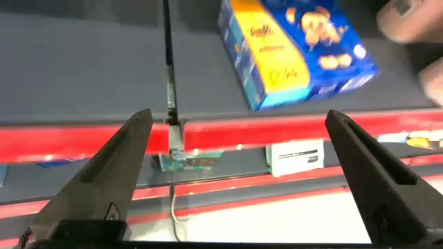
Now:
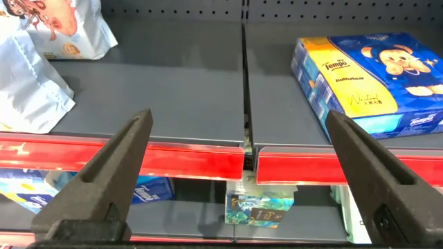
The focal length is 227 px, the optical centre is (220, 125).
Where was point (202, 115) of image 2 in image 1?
[119, 87]
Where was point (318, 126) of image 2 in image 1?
[241, 92]
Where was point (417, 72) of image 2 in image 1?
[329, 41]
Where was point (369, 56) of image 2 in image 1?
[293, 20]
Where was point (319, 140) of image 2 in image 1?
[241, 107]
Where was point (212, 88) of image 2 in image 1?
[128, 51]
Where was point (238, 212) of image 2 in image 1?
[173, 162]
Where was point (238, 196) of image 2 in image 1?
[171, 151]
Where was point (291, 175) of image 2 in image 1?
[217, 142]
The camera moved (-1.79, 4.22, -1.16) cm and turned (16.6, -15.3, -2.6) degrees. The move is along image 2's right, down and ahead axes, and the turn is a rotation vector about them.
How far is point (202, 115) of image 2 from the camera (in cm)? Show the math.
Match in image 1: (119, 87)
Lens distortion: small
Without the rotation = (119, 87) rotated by (-16.6, 15.3, 2.6) degrees = (186, 151)
Disparity in y = 151 - 115 = 36 px
Pixels from centre = 151 - 125 = 26 px
Depth = (focal length * move down - pixels from centre * move ahead) / disparity = (227 * 4.22 - 26 * (-1.16)) / 36 = (957.94 - (-30.16)) / 36 = 988.1 / 36 = 27.4 cm
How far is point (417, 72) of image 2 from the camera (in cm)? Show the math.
Match in image 1: (329, 41)
Lens distortion: small
Without the rotation = (329, 41) rotated by (-16.6, 15.3, 2.6) degrees = (409, 109)
Disparity in y = 109 - 72 = 37 px
Pixels from centre = 109 - 125 = -16 px
Depth = (focal length * move down - pixels from centre * move ahead) / disparity = (227 * 4.22 - (-16) * (-1.16)) / 37 = (957.94 - 18.56) / 37 = 939.38 / 37 = 25.4 cm
